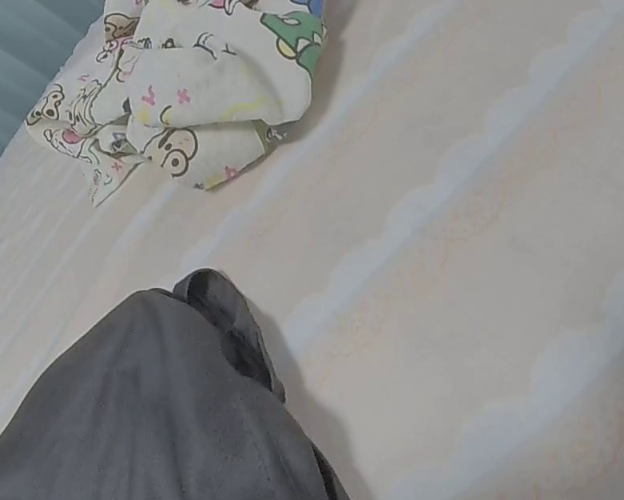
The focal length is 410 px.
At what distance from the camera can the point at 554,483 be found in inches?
3.75

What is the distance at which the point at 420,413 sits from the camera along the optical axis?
12.3 cm

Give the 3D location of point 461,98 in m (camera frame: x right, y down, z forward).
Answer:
(0.064, -0.064, 0.180)

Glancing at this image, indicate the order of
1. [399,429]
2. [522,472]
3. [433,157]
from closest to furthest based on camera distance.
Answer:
1. [522,472]
2. [399,429]
3. [433,157]

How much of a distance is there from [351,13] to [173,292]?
203 millimetres

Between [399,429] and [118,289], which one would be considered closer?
[399,429]

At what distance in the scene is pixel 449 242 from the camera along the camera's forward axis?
0.150 metres

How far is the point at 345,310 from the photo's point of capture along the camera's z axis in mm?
157

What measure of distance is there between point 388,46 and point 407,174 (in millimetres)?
90

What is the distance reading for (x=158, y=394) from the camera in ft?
0.491

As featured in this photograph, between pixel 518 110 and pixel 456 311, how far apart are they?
3.35 inches

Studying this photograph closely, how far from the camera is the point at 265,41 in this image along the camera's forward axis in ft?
0.676

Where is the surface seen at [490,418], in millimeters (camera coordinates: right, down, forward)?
(53, 45, 113)

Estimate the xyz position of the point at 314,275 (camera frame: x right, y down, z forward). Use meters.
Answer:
(0.001, 0.010, 0.173)

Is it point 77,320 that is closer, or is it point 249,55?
point 249,55

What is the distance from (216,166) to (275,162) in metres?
0.031

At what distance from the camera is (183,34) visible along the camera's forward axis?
221mm

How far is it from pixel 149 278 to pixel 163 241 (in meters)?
0.025

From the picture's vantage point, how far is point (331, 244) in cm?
17.6

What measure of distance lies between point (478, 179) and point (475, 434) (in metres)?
0.088

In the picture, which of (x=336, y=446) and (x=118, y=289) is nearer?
(x=336, y=446)

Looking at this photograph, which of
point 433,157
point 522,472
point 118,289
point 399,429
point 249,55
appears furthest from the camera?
point 118,289

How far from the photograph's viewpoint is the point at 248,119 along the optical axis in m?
0.200
